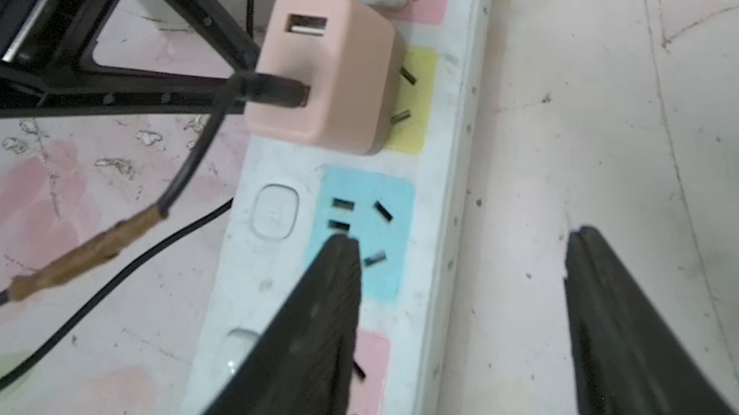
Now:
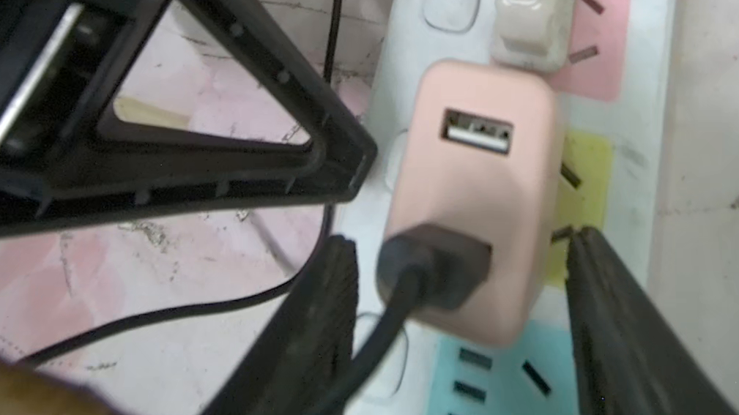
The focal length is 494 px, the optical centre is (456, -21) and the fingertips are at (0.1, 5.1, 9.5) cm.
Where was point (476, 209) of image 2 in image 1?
[302, 68]
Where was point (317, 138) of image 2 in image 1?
[235, 68]
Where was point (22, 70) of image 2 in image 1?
[29, 7]
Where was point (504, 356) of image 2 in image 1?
[362, 200]
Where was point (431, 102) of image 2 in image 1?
[280, 11]
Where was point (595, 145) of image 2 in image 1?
[427, 55]
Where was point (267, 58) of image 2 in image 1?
[195, 7]
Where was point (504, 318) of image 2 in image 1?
[312, 124]
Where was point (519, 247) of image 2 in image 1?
[325, 85]
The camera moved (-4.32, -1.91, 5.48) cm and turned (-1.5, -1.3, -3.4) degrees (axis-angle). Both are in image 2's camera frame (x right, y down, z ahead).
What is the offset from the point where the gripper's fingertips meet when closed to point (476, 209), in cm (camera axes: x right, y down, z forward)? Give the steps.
In image 1: (302, 68)
Lens distortion: small
Corrected for the turn = (302, 68) rotated by (1.5, 1.3, 3.4) degrees = (310, 45)
Parallax in x = 310 - 476 = -166 px
Pixels from centre = 310 - 456 = -146 px
Depth = (focal length * move right - pixels from centre * move ahead) / parallax = (494 * (-4.32) - (-146) * 5.48) / (-166) = (-2134.08 - (-800.08)) / (-166) = -1334 / (-166) = 8.0 cm
Right of the camera ≈ 0.3 cm
Down from the camera ≈ 3.5 cm
From the fingertips = (right, down, depth) - fingertips = (0.3, 3.5, 8.0) - (0.1, 5.1, 9.5) = (0.2, -1.6, -1.5) cm
Between the fingers? no
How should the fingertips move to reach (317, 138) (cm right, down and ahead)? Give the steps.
In image 1: (235, 68)
Lens distortion: small
Corrected for the turn = (235, 68) rotated by (1.5, 1.3, 3.4) degrees = (245, 41)
Parallax in y = 41 - 138 = -97 px
Pixels from centre = 41 - (-21) = 62 px
Depth = (focal length * move down - pixels from centre * move ahead) / parallax = (494 * (-1.91) - 62 * 5.48) / (-97) = (-943.54 - 339.76) / (-97) = -1283.3 / (-97) = 13.2 cm
Right of the camera ≈ -3.7 cm
Down from the camera ≈ 4.0 cm
From the fingertips = (right, down, depth) - fingertips = (-3.7, 4.0, 13.2) - (0.1, 5.1, 9.5) = (-3.8, -1.1, 3.7) cm
Between the fingers? no
